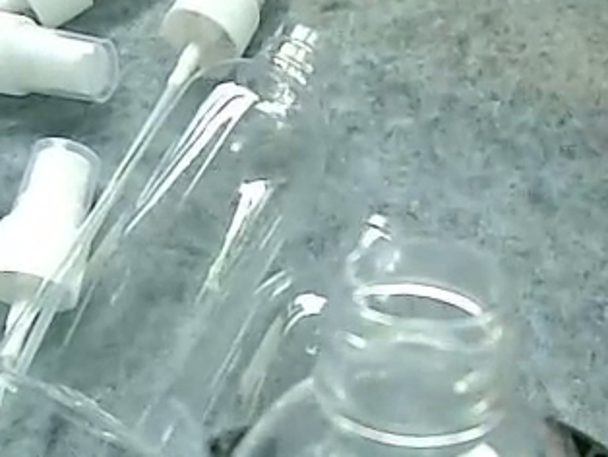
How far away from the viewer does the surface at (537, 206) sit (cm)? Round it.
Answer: ~23 cm
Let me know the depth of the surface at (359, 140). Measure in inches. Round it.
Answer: ~10 in
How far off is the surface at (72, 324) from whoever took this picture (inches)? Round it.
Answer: ~9 in
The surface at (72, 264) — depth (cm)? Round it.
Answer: ~22 cm
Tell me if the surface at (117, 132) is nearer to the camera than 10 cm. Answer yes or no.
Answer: No
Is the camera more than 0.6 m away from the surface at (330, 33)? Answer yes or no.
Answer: No
